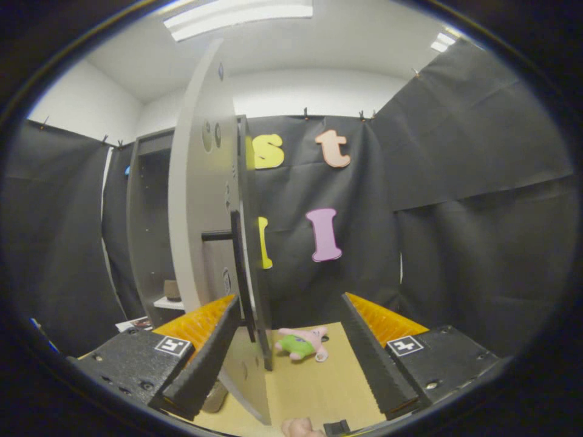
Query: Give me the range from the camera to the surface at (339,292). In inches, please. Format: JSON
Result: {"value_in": 41.9}
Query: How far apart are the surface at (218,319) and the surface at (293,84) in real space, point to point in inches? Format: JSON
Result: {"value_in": 66.7}
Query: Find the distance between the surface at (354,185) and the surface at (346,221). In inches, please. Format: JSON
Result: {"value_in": 9.7}
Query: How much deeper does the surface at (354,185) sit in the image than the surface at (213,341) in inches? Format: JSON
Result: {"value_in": 39.1}
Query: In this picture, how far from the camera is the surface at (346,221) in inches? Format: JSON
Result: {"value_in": 42.5}
